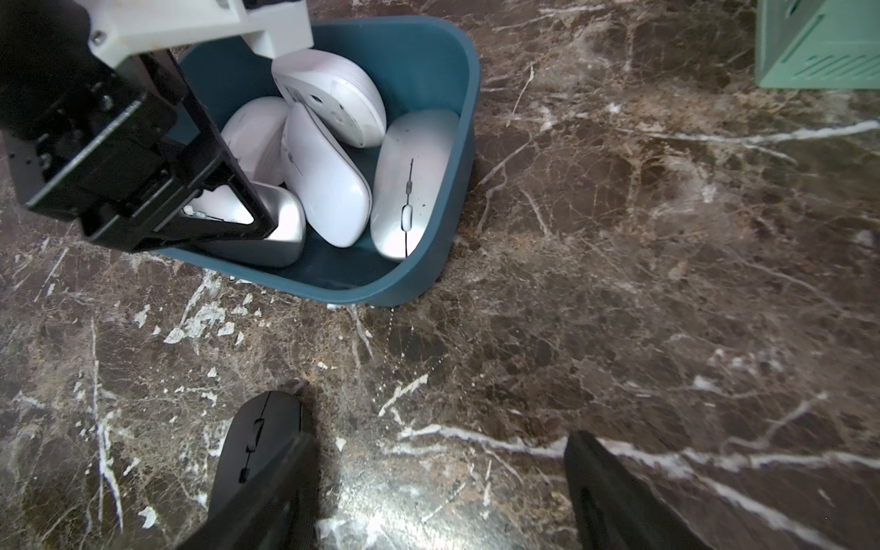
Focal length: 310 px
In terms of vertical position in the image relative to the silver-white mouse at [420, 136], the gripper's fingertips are further down.
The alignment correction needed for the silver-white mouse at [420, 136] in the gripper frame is 1.3 centimeters left and 7.4 centimeters up.
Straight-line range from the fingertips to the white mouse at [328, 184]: 17.6 centimeters.
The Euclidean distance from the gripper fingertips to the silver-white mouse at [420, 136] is 18.0 centimeters.
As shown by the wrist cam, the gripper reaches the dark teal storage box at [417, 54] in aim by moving up.
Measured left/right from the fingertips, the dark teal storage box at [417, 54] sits 1.4 centimeters left.
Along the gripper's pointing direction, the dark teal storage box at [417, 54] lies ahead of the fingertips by 17.3 centimeters.
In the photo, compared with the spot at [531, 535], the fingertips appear higher.
